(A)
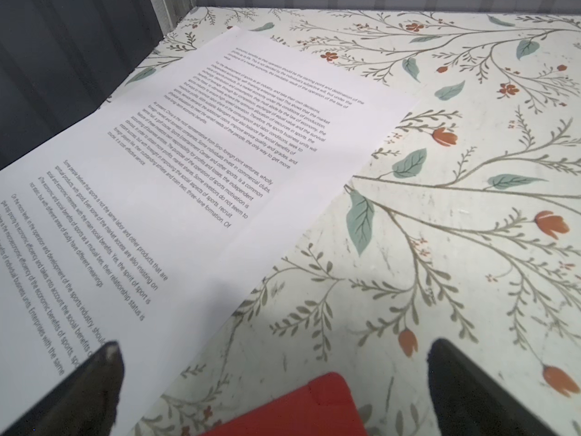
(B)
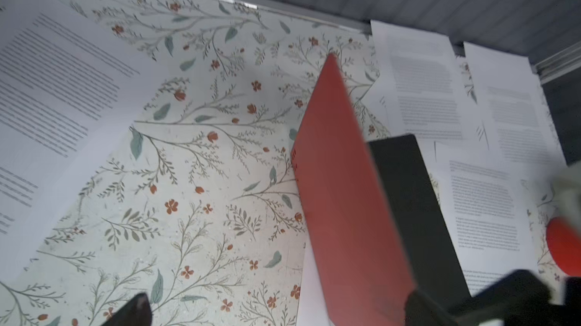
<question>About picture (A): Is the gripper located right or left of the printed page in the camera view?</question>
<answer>Right</answer>
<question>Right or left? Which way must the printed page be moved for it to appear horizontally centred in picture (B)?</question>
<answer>Right</answer>
